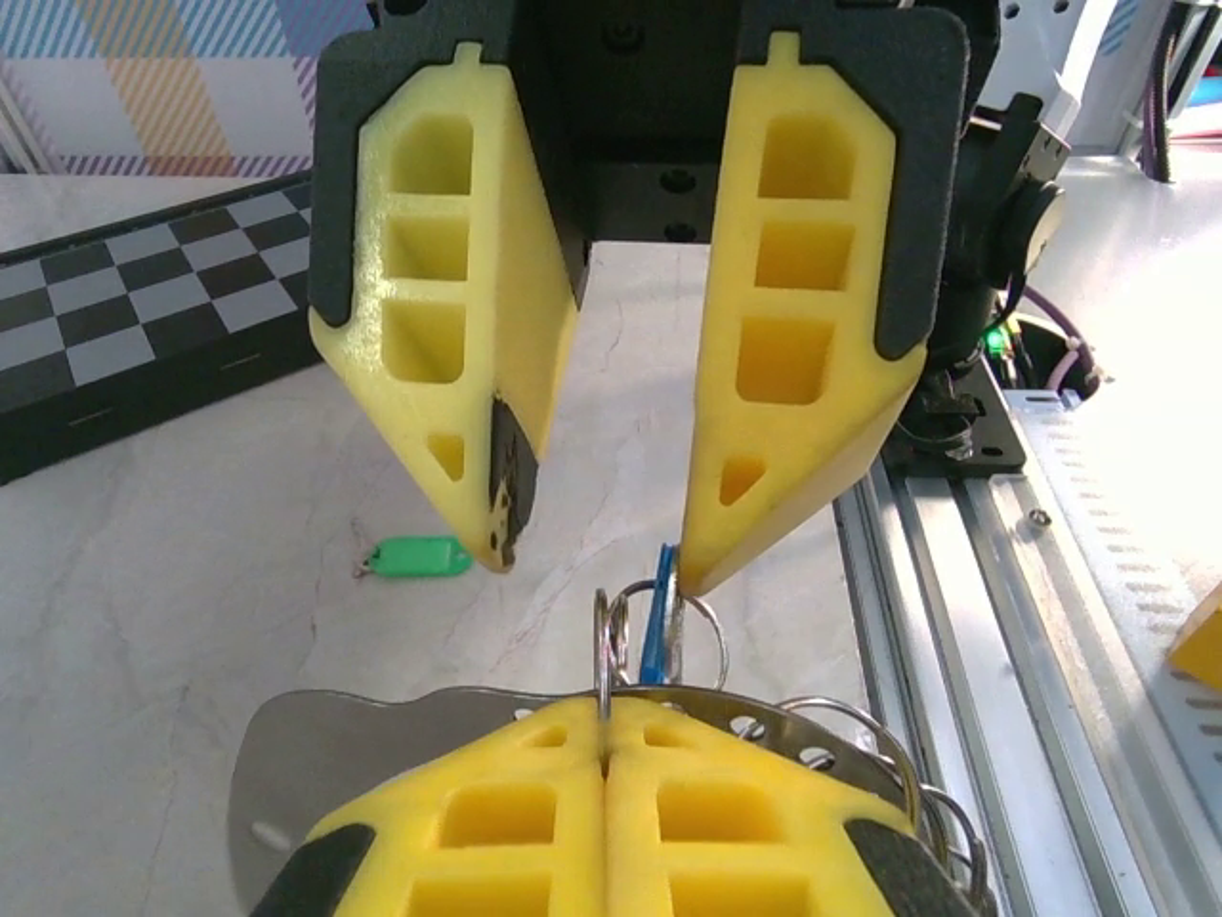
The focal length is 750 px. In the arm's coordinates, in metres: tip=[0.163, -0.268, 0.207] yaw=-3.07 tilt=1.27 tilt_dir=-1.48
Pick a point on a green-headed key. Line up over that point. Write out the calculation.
Green-headed key: at (417, 558)
Spot straight below the gripper: below the picture
Offset right in the picture ≈ -0.093 m
Offset up in the picture ≈ 0.179 m
Picture right, in the arm's axes = (cos(yaw), sin(yaw)) = (cos(-3.07), sin(-3.07)) = (-0.997, -0.072)
Picture up, in the arm's axes = (-sin(yaw), cos(yaw)) = (0.072, -0.997)
Move = offset right × picture right + offset up × picture up = -0.093 × (-0.997, -0.072) + 0.179 × (0.072, -0.997) = (0.106, -0.172) m
New position = tip + move = (0.163, -0.268) + (0.106, -0.172) = (0.269, -0.440) m
Length of the move = √(0.106² + (-0.172)²) = 0.202 m
Already lined up (within 0.02 m)? 0.202 ≥ 0.02, so no
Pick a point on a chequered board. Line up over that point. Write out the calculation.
Chequered board: at (130, 360)
Spot straight below the gripper: below the picture
Offset right in the picture ≈ -0.260 m
Offset up in the picture ≈ 0.287 m
Picture right, in the arm's axes = (cos(yaw), sin(yaw)) = (cos(-3.07), sin(-3.07)) = (-0.997, -0.072)
Picture up, in the arm's axes = (-sin(yaw), cos(yaw)) = (0.072, -0.997)
Move = offset right × picture right + offset up × picture up = -0.260 × (-0.997, -0.072) + 0.287 × (0.072, -0.997) = (0.280, -0.267) m
New position = tip + move = (0.163, -0.268) + (0.280, -0.267) = (0.443, -0.535) m
Length of the move = √(0.280² + (-0.267)²) = 0.387 m
Already lined up (within 0.02 m)? 0.387 ≥ 0.02, so no
